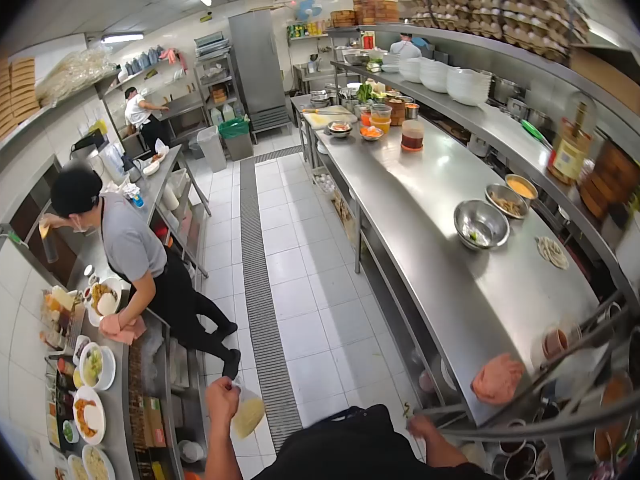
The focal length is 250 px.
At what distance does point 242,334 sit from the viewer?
161.7 cm

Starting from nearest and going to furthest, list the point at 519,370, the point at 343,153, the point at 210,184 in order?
the point at 519,370, the point at 343,153, the point at 210,184

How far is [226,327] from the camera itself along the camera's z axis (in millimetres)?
1592

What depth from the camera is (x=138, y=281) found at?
0.71m

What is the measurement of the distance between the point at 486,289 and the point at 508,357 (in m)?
0.26

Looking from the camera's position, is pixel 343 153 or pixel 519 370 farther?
pixel 343 153

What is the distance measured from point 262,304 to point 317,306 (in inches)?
17.36

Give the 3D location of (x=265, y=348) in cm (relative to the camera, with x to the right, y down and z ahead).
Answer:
(-37.7, 75.2, 155.4)

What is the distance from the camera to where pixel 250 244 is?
226.4cm

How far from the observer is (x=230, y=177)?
3083 mm

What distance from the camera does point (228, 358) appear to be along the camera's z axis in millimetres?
1431

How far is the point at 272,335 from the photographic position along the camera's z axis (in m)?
1.63

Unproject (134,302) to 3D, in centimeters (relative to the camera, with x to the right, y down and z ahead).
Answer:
(-71.3, 23.8, 71.7)

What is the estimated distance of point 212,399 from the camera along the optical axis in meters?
0.42

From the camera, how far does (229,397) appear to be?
1.422 ft

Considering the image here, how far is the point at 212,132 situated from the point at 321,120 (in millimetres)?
2108

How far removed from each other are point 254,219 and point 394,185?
5.589ft

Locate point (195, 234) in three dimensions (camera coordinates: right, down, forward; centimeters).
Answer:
(-118.4, -5.3, 212.2)

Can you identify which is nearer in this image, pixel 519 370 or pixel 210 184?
pixel 519 370

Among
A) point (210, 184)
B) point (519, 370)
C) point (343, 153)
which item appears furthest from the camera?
point (210, 184)

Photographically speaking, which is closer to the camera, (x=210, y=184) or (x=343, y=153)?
(x=343, y=153)

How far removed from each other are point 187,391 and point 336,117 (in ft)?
7.45

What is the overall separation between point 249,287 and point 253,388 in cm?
82.0
